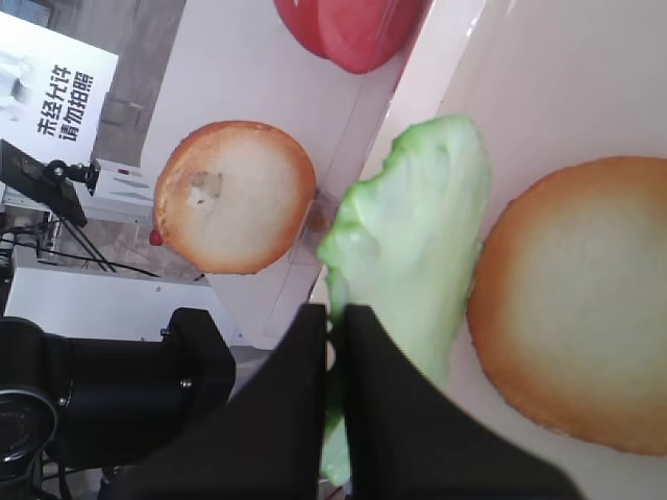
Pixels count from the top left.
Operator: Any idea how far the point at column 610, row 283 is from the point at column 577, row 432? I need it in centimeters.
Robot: About 5.0cm
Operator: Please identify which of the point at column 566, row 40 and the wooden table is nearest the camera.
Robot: No wooden table in view
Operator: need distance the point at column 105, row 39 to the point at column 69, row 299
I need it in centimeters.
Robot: About 418.3cm
